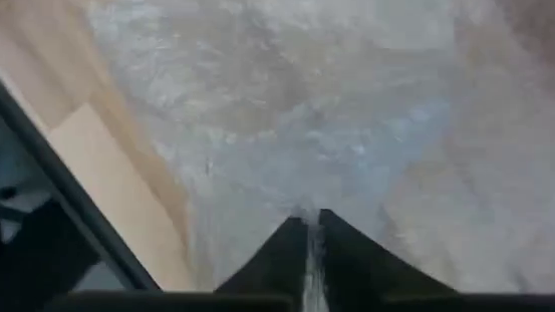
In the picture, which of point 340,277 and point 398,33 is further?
point 398,33

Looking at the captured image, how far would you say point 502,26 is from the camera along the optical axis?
6.06 inches

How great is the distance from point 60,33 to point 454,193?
0.743 ft

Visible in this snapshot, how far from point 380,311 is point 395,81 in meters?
0.134

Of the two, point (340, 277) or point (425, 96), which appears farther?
point (425, 96)

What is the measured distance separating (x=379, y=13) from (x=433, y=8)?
0.97 inches

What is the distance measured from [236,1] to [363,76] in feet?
0.246

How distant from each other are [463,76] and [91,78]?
0.635ft

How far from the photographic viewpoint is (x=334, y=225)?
0.297ft

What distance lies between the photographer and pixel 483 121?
0.533 ft

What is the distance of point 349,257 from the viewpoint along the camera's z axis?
71mm

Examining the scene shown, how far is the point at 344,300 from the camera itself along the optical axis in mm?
73

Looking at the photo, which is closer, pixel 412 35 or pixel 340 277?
pixel 340 277

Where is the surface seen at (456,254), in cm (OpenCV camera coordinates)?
(9.8, 5.4, 17.5)

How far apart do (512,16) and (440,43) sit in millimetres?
33

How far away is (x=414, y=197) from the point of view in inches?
6.80

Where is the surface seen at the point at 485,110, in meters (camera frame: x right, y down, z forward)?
(0.103, -0.022, 0.162)

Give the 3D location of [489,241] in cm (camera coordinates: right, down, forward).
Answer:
(11.4, 4.6, 17.2)

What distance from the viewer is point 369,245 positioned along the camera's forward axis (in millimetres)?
77

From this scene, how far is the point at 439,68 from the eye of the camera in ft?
0.528

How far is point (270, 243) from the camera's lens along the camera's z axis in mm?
78
